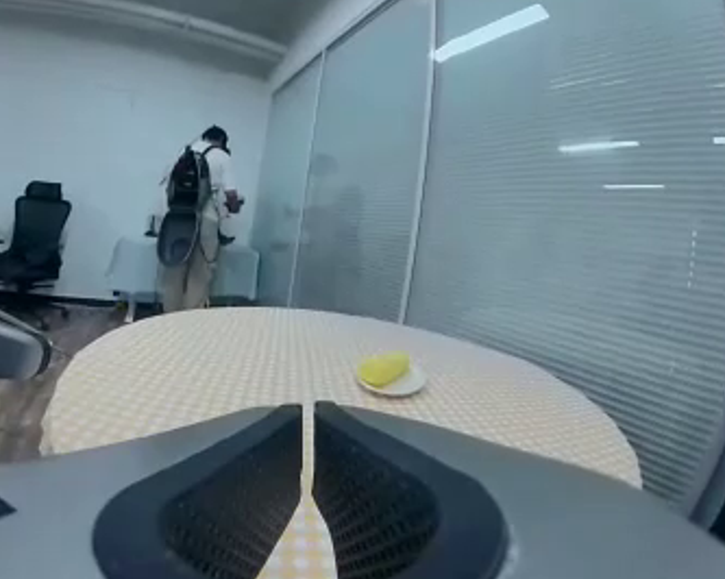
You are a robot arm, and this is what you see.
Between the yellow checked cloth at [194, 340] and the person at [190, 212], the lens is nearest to the yellow checked cloth.
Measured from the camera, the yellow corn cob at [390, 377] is 0.6m away.
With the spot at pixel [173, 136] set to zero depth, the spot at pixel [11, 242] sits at -0.8m.
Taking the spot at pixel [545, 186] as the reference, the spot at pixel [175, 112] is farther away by 1.6m.
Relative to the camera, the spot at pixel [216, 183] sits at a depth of 2.2m.
